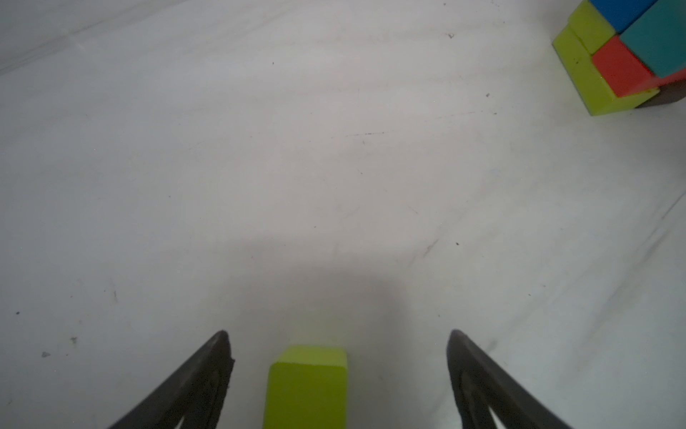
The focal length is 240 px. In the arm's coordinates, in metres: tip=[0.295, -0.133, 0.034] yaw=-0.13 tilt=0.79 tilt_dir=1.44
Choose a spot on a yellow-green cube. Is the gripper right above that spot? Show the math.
Yellow-green cube: at (589, 24)
Going straight down, the gripper lands at: (337, 335)
Error right in the image ≈ 0.157 m
Error up in the image ≈ 0.164 m
Image right, in the arm's axes = (cos(yaw), sin(yaw)) = (cos(-0.13), sin(-0.13)) = (0.992, -0.130)
Image up, in the arm's axes = (-sin(yaw), cos(yaw)) = (0.130, 0.992)
Move = error right × image right + error up × image up = 0.157 × (0.992, -0.130) + 0.164 × (0.130, 0.992) = (0.177, 0.142) m
Target = tip + move = (0.295, -0.133) + (0.177, 0.142) = (0.472, 0.009) m
Length of the move = √(0.177² + 0.142²) = 0.227 m
Lined up (within 0.02 m)? 0.227 ≥ 0.02, so no
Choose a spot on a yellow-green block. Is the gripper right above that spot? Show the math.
Yellow-green block: at (308, 374)
Going straight down, the gripper lands at: (337, 335)
Error right in the image ≈ -0.010 m
Error up in the image ≈ -0.007 m
Image right, in the arm's axes = (cos(yaw), sin(yaw)) = (cos(-0.13), sin(-0.13)) = (0.992, -0.130)
Image up, in the arm's axes = (-sin(yaw), cos(yaw)) = (0.130, 0.992)
Move = error right × image right + error up × image up = -0.010 × (0.992, -0.130) + (-0.007) × (0.130, 0.992) = (-0.011, -0.006) m
Target = tip + move = (0.295, -0.133) + (-0.011, -0.006) = (0.284, -0.139) m
Length of the move = √((-0.011)² + (-0.006)²) = 0.013 m
Lined up (within 0.02 m)? 0.013 < 0.02, so yes
